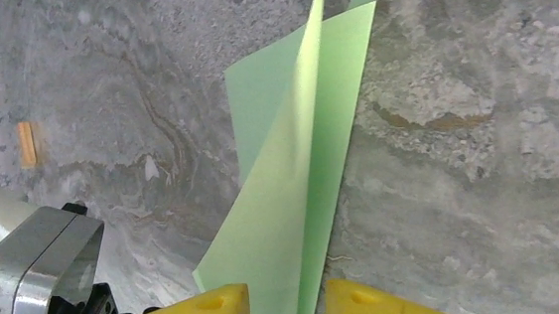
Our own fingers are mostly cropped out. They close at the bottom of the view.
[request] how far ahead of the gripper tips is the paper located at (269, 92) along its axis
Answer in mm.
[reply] 104 millimeters.
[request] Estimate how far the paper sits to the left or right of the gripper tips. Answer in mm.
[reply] Left by 7 millimeters.
